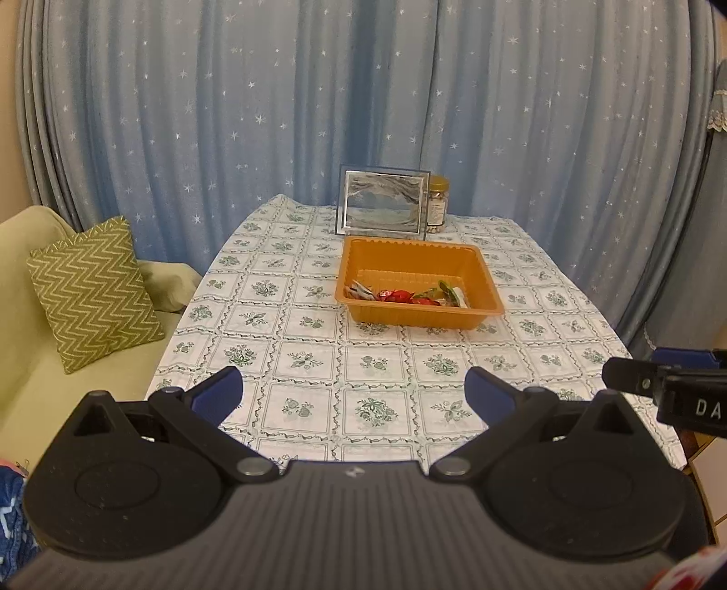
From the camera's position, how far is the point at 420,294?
60.2 centimetres

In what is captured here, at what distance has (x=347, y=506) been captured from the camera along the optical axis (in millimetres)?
50

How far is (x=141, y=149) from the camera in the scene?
0.924 metres

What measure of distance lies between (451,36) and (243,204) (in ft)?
2.692

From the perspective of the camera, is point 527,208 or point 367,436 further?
point 527,208

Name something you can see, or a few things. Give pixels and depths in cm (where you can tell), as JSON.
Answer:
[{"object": "floral checked tablecloth", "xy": [318, 359], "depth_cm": 48.7}, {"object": "zigzag green cushion", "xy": [93, 291], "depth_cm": 77.9}, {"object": "pale sofa", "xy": [27, 409]}]

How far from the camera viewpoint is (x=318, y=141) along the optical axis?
3.025 feet

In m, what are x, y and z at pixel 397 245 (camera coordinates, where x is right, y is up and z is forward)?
(0.086, 0.083, 0.662)

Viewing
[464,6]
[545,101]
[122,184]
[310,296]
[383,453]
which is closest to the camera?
[383,453]

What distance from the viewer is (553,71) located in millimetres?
789

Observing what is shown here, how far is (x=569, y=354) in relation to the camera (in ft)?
1.635

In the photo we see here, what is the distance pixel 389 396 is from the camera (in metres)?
0.435

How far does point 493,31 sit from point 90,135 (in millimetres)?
1382

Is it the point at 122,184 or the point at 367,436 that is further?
the point at 122,184

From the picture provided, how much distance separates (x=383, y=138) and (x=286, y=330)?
24.83 inches

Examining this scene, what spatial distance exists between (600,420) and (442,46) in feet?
3.227

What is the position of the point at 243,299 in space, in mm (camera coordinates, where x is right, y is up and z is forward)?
(-200, -22, 593)

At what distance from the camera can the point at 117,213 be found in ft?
3.317
